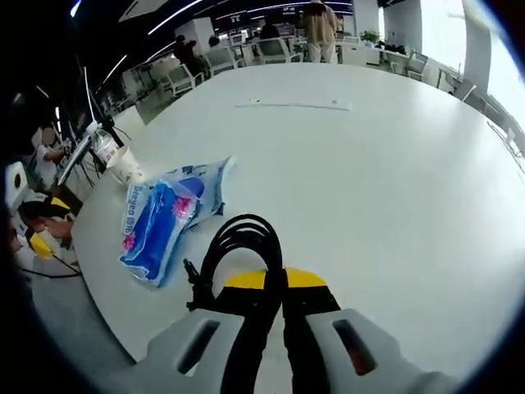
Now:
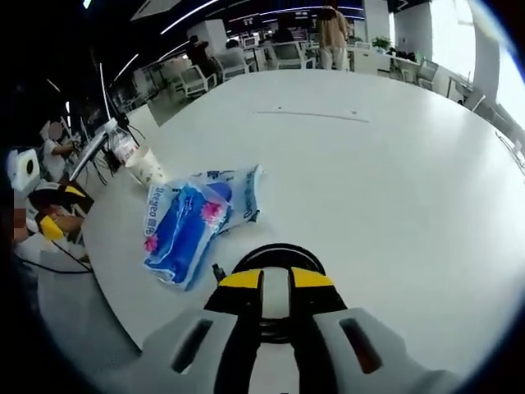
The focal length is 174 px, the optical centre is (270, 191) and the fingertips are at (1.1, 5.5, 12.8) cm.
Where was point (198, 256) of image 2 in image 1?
[169, 251]
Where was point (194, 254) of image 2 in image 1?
[165, 250]
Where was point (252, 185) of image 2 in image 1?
[220, 178]
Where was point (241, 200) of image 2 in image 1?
[211, 194]
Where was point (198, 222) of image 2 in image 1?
[169, 217]
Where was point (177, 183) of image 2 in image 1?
[153, 181]
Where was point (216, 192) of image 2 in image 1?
[186, 187]
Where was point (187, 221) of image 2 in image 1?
[159, 217]
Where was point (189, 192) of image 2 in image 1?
[159, 188]
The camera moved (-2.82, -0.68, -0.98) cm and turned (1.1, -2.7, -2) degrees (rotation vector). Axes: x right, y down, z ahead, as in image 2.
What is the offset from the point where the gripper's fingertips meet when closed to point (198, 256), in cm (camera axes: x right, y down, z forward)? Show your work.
Match in image 1: (169, 251)
Lens distortion: too large to triangulate
Estimated depth ≈ 18.7 cm
Right of the camera ≈ -8.7 cm
Down from the camera ≈ 7.8 cm
From the fingertips = (right, down, depth) − fingertips = (-8.7, 7.8, 18.7) − (1.1, 5.5, 12.8) = (-9.8, 2.3, 5.9) cm
Between the fingers? no
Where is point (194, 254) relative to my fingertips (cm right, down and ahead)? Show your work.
Match in image 1: (165, 250)
Lens distortion: too large to triangulate
Estimated depth ≈ 18.7 cm
Right of the camera ≈ -9.3 cm
Down from the camera ≈ 7.7 cm
From the fingertips = (right, down, depth) − fingertips = (-9.3, 7.7, 18.7) − (1.1, 5.5, 12.8) = (-10.4, 2.2, 5.9) cm
Between the fingers? no
